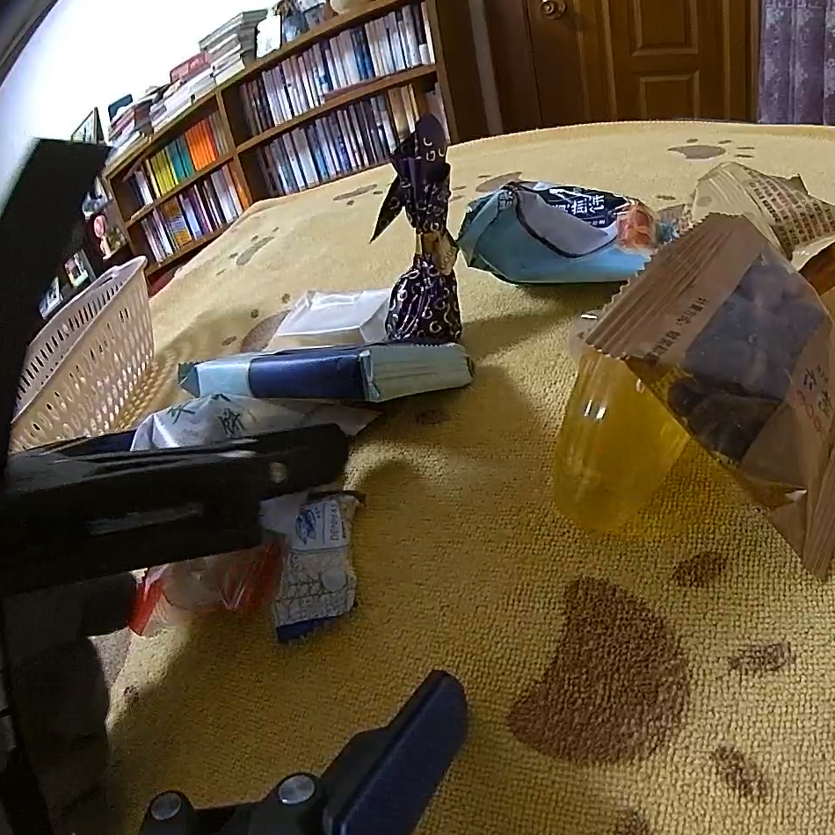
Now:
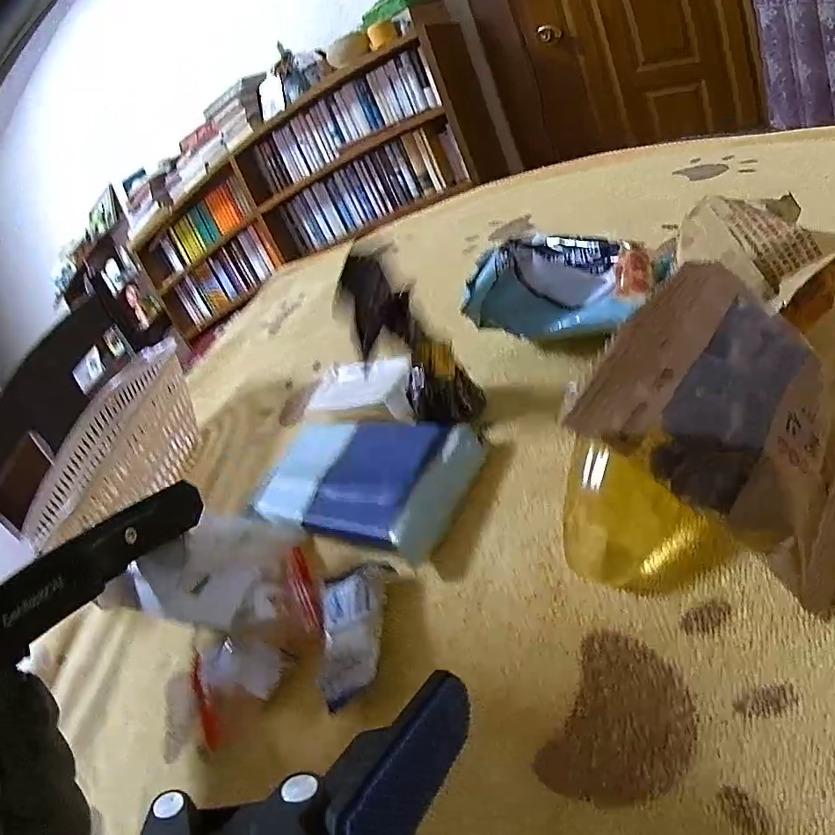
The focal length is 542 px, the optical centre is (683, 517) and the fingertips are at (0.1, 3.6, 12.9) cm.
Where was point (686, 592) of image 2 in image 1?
[680, 543]
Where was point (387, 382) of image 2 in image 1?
[364, 312]
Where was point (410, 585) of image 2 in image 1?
[381, 517]
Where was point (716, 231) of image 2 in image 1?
[734, 194]
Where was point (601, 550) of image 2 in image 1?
[593, 491]
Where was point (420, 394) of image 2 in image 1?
[405, 320]
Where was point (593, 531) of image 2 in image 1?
[588, 469]
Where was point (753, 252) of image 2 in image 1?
[771, 217]
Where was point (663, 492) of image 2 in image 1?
[674, 431]
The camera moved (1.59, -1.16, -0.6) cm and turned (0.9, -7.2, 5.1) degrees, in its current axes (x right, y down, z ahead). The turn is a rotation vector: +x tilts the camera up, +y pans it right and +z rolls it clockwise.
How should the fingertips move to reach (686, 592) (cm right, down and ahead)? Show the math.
Same point in image 1: (680, 543)
Lens distortion: small
With the camera's turn undone = (680, 543) rotated by (-0.9, 7.2, -5.1) degrees = (751, 549)
Parallax in x = 751 - 686 = 65 px
Pixels from centre = 751 - 683 = 68 px
Depth = (focal length * move right - pixels from centre * move ahead) / parallax = (542 * 1.59 - 68 * (-0.6)) / 65 = (861.78 - (-40.8)) / 65 = 902.58 / 65 = 13.9 cm
Right of the camera = (x - centre x) * depth / focal length = (686 - 683) * 13.9 / 542 = 0.1 cm
Down from the camera = (y - centre y) * depth / focal length = (592 - 517) * 13.9 / 542 = 1.9 cm
From the fingertips = (right, down, depth) - fingertips = (0.1, 1.9, 13.9) - (0.1, 3.6, 12.9) = (0.0, -1.7, 1.0) cm
Between the fingers? maybe
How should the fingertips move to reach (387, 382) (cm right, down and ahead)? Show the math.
Same point in image 1: (364, 312)
Lens distortion: too large to triangulate
Estimated depth ~ 21.2 cm
Right of the camera ~ -13.3 cm
Down from the camera ~ -6.0 cm
From the fingertips = (right, down, depth) - fingertips = (-13.3, -6.0, 21.2) - (0.1, 3.6, 12.9) = (-13.4, -9.6, 8.3) cm
Between the fingers? no
